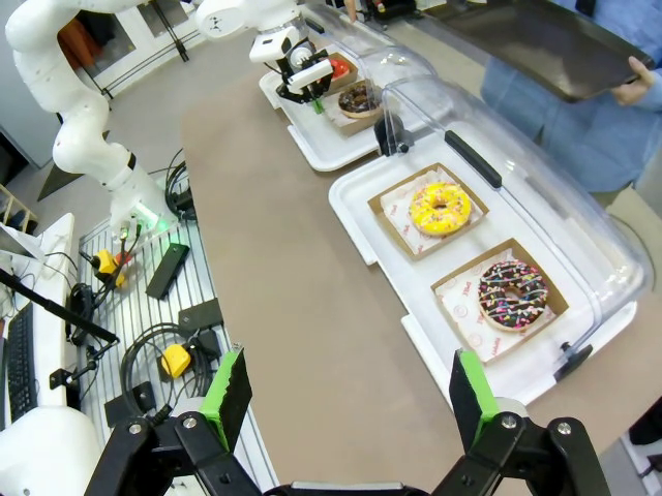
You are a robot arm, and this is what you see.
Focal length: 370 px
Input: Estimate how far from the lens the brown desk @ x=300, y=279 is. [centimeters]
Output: Around 58 centimetres.
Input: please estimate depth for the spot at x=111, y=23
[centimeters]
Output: Around 300 centimetres.
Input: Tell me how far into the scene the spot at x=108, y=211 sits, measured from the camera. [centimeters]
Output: Around 235 centimetres.
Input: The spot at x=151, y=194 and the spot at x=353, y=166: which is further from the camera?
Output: The spot at x=151, y=194.
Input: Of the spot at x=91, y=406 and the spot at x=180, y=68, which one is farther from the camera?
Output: The spot at x=180, y=68.
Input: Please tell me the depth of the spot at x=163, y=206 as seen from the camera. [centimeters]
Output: Around 96 centimetres.
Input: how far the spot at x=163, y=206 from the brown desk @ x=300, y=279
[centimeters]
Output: Around 58 centimetres.
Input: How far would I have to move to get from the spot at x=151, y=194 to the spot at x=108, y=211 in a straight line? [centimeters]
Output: Around 181 centimetres.
